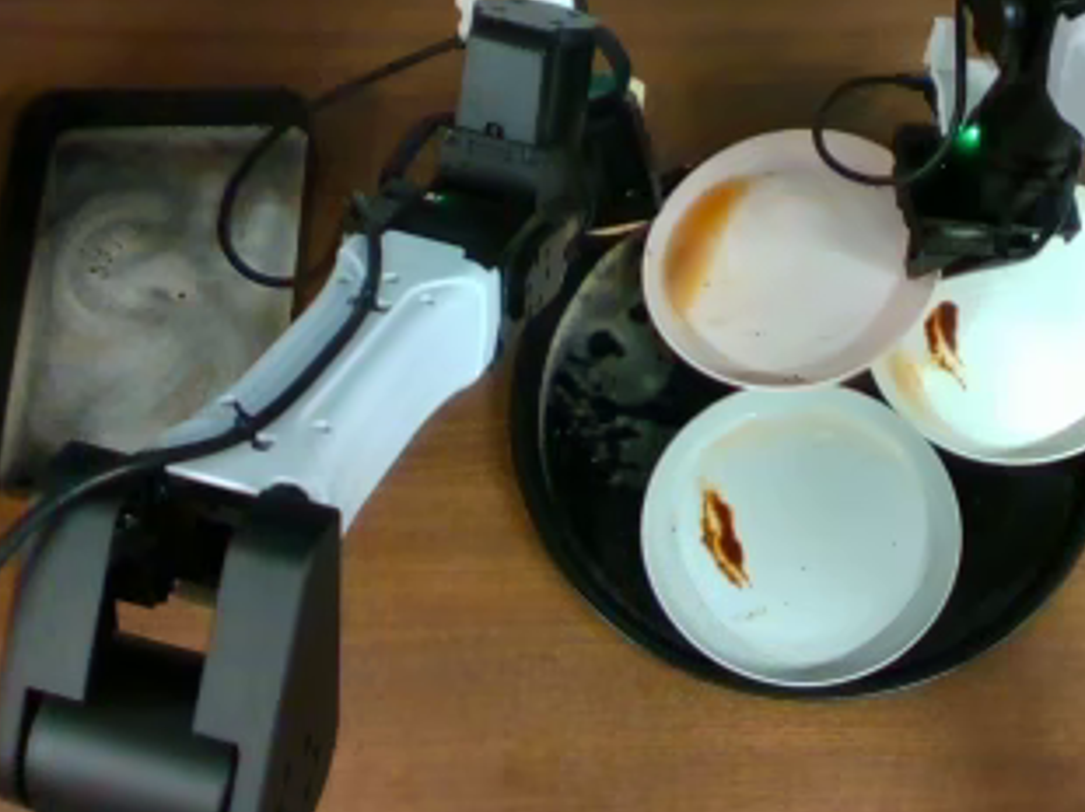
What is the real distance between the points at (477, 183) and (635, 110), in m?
0.133
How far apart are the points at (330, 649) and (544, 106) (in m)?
0.290
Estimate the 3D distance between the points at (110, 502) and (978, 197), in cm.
51.1
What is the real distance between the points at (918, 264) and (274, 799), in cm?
54.7
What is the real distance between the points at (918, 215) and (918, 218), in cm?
0.2
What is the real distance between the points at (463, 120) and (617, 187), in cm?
14.3
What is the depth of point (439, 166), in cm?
71.4
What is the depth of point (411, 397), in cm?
59.8
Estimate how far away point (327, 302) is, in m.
0.598
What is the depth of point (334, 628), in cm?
51.3
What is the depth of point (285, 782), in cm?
50.2
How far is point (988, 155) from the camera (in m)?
0.837
